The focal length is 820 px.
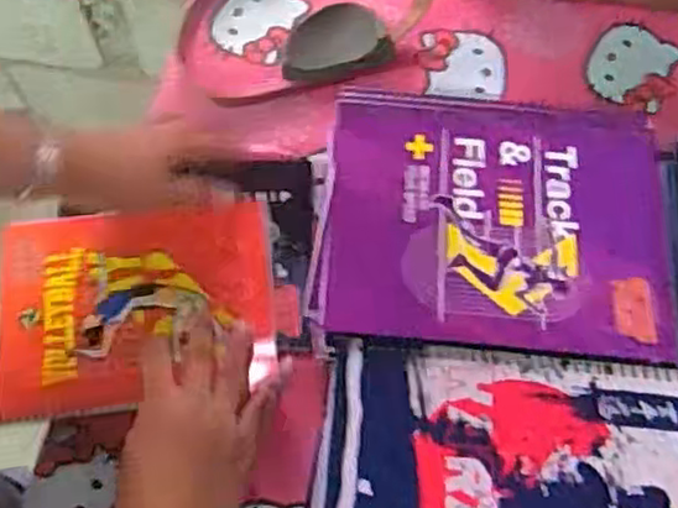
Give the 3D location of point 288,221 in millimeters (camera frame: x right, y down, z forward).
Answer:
(-39, -25, 632)

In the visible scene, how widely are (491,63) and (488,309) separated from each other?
28.1 cm

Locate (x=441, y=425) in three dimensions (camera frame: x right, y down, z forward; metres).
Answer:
(0.055, 0.093, 0.461)

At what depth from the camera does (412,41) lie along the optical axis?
0.677 meters

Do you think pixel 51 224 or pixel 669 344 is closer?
pixel 669 344

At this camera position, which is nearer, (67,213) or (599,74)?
(67,213)

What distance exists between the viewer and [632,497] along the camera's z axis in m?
0.452

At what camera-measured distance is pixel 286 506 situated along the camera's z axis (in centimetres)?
57.8

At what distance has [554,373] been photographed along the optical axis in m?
0.470

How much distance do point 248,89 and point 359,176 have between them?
197 millimetres

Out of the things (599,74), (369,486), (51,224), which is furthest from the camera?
(599,74)

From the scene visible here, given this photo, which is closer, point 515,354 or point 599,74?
point 515,354

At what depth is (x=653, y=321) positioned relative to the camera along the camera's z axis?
47.7 centimetres

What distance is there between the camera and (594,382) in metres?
0.468

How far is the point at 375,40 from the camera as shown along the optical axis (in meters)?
0.651

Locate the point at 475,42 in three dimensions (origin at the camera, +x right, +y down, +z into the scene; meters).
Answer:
(0.116, -0.179, 0.686)

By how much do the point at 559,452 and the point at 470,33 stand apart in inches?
14.61

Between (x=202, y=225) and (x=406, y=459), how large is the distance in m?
0.246

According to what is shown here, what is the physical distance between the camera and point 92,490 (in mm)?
574

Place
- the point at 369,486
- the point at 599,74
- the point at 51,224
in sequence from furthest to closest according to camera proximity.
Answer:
the point at 599,74, the point at 51,224, the point at 369,486

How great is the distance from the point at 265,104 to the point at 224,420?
0.257 meters

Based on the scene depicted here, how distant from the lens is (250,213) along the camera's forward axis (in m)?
0.612

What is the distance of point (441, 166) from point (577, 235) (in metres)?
0.090
